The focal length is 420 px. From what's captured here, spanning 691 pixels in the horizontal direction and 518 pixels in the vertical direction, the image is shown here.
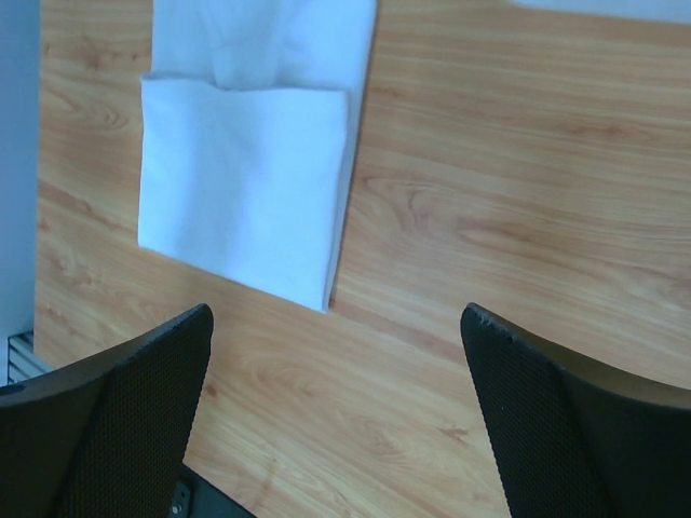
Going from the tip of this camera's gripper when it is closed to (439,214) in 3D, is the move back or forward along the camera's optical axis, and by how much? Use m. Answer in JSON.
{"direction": "forward", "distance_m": 0.158}

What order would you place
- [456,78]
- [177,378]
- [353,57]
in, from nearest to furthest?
[177,378], [456,78], [353,57]

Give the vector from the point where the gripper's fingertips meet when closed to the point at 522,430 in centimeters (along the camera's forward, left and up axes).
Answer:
(-4.8, -4.5, -2.2)

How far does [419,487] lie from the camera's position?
13.70 inches

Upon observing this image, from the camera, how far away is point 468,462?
325 millimetres

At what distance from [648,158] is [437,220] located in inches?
5.19

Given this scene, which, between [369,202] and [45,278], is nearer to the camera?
[369,202]

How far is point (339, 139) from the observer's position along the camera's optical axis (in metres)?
0.331

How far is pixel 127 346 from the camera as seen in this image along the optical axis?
102 millimetres

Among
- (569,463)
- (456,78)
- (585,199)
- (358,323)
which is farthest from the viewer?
(358,323)

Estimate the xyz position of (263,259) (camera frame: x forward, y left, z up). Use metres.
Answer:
(0.385, 0.070, -0.002)

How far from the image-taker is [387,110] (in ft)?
1.032

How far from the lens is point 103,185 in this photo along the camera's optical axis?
48.8 centimetres

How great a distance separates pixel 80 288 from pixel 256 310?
0.959 feet

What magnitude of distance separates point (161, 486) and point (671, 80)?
0.310 metres

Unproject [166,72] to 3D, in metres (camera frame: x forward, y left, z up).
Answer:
(0.412, 0.173, 0.184)

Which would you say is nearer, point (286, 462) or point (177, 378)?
point (177, 378)

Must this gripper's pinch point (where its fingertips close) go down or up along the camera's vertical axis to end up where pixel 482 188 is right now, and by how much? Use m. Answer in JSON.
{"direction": "up", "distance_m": 0.068}

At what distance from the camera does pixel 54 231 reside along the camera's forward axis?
54.9 cm

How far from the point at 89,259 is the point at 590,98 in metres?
0.550

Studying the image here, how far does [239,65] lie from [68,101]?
0.882ft

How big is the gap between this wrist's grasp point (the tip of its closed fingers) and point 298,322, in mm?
240

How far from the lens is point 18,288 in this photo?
0.621 m

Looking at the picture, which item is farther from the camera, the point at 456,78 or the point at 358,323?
the point at 358,323

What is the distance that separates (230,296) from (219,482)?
0.222 m

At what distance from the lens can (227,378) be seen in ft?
1.430

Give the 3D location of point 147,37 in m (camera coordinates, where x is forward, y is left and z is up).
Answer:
(0.421, 0.197, 0.224)
